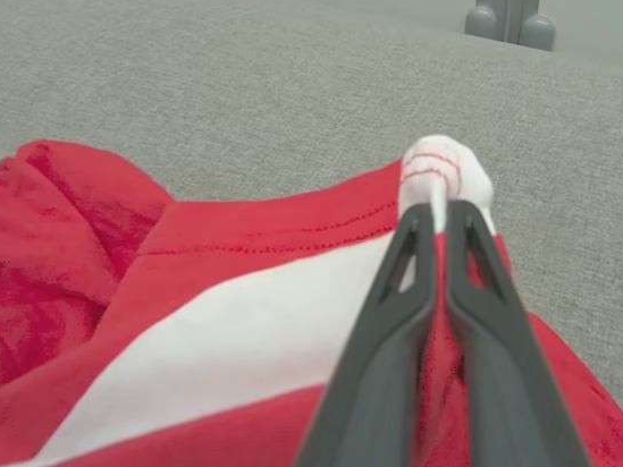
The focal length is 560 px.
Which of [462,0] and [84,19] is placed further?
[462,0]

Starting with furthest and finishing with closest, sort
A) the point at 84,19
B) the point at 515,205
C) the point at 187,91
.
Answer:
the point at 84,19
the point at 187,91
the point at 515,205

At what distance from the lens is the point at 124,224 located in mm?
223

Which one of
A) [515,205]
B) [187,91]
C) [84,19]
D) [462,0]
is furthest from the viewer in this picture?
[462,0]

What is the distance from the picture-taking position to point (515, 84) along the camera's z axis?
1.026 ft

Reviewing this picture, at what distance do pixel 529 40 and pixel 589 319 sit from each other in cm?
51.7

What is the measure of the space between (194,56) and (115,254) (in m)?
0.184

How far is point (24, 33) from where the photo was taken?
16.10 inches

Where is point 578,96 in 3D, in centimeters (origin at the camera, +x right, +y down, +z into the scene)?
(15.6, -8.0, 30.3)

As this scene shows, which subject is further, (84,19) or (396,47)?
(84,19)

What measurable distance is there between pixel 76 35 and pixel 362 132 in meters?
0.228

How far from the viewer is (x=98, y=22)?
412 millimetres

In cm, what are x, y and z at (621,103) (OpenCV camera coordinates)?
(17.9, -7.5, 29.5)

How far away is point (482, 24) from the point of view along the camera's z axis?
2.077ft

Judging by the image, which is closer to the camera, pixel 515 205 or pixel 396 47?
pixel 515 205

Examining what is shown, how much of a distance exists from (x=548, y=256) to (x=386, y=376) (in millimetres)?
177

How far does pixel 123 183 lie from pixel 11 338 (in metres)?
0.063

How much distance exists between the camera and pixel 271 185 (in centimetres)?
27.2

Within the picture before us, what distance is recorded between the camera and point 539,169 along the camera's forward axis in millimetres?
258

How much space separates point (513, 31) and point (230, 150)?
0.480 m

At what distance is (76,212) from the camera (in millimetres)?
227

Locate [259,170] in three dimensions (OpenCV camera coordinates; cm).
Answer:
(-2.5, -3.1, 28.1)

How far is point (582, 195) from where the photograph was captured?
244 millimetres
